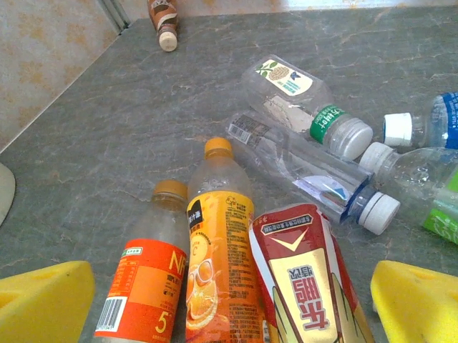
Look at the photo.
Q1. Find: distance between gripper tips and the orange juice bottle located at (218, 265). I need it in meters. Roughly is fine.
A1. 0.12 m

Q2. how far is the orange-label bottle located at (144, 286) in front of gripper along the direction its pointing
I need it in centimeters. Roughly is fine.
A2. 9 cm

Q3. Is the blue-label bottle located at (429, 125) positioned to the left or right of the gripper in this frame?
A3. right

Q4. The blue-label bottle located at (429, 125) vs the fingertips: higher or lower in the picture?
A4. higher

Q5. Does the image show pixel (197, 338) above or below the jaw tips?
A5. below

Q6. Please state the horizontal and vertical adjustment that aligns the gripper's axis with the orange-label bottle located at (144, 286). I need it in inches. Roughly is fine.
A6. 3 in to the left / 4 in down

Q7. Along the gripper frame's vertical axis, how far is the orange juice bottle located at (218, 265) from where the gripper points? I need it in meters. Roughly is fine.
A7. 0.08 m down

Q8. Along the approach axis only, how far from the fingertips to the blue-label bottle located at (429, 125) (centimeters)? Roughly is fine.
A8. 16 cm

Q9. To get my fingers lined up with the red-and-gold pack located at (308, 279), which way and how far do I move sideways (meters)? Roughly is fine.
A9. 0.05 m to the right

